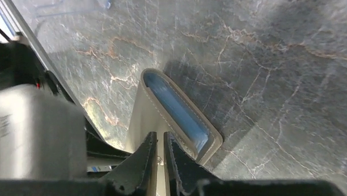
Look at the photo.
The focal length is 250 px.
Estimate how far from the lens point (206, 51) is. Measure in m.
0.151 meters
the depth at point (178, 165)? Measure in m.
0.090 meters
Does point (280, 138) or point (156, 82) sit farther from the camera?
point (156, 82)
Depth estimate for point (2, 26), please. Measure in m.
0.624 meters
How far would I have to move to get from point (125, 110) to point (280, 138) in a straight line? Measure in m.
0.164 meters
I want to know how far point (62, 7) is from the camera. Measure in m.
0.297 meters
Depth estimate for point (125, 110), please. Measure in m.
0.254 meters
